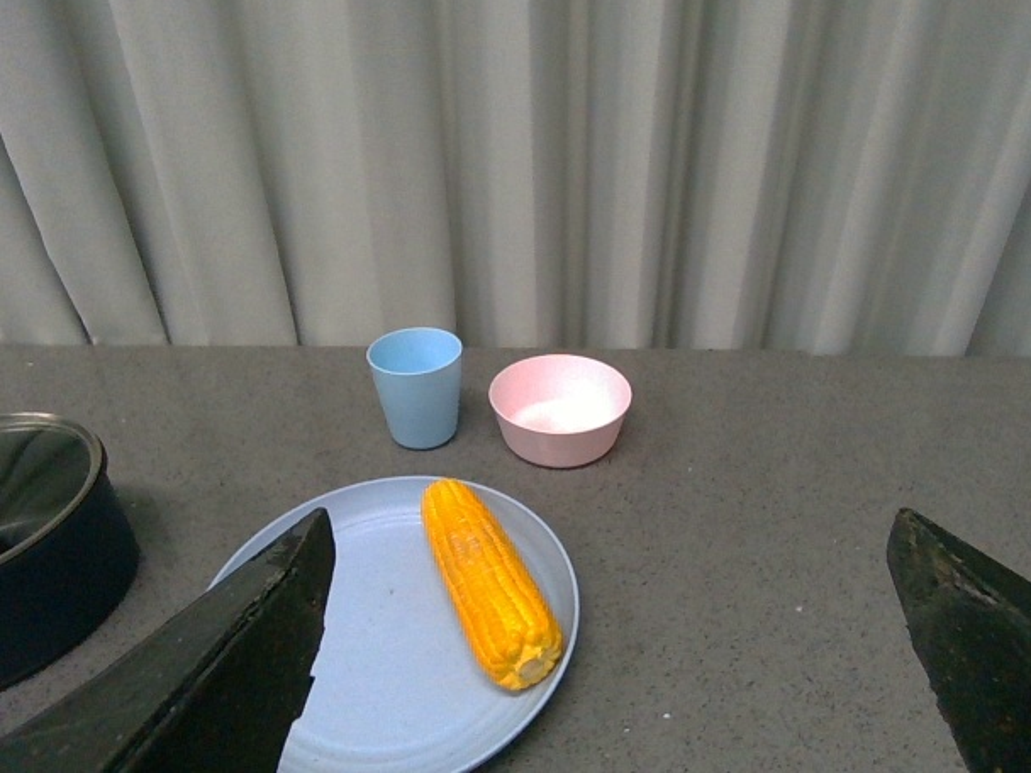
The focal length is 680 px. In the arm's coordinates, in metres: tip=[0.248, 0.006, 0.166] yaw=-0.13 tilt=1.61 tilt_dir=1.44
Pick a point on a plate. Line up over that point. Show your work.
Plate: pixel (382, 636)
Where the gripper would land: below the image
Error right in the image ≈ -0.112 m
Error up in the image ≈ 0.207 m
Image right, in the arm's axes = (cos(yaw), sin(yaw)) = (cos(-0.13), sin(-0.13)) = (0.992, -0.130)
Image up, in the arm's axes = (-sin(yaw), cos(yaw)) = (0.130, 0.992)
Move = error right × image right + error up × image up = -0.112 × (0.992, -0.130) + 0.207 × (0.130, 0.992) = (-0.084, 0.220) m
Target = tip + move = (0.248, 0.006) + (-0.084, 0.220) = (0.164, 0.226) m
Length of the move = √((-0.084)² + 0.220²) = 0.235 m
Lined up to begin with (within 0.02 m)? 0.235 ≥ 0.02, so no
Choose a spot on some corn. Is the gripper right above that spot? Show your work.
Corn: pixel (489, 578)
Where the gripper would land: below the image
Error right in the image ≈ -0.044 m
Error up in the image ≈ 0.209 m
Image right, in the arm's axes = (cos(yaw), sin(yaw)) = (cos(-0.13), sin(-0.13)) = (0.992, -0.130)
Image up, in the arm's axes = (-sin(yaw), cos(yaw)) = (0.130, 0.992)
Move = error right × image right + error up × image up = -0.044 × (0.992, -0.130) + 0.209 × (0.130, 0.992) = (-0.016, 0.213) m
Target = tip + move = (0.248, 0.006) + (-0.016, 0.213) = (0.232, 0.219) m
Length of the move = √((-0.016)² + 0.213²) = 0.214 m
Lined up (within 0.02 m)? 0.214 ≥ 0.02, so no
